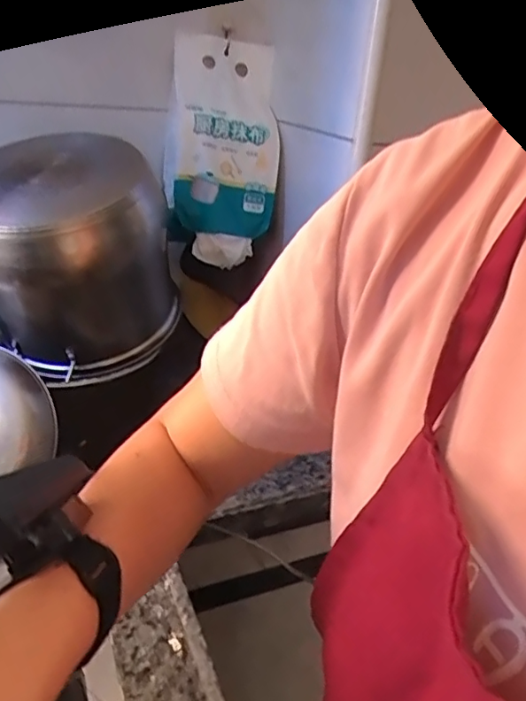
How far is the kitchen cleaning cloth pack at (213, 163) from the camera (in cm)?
74.4
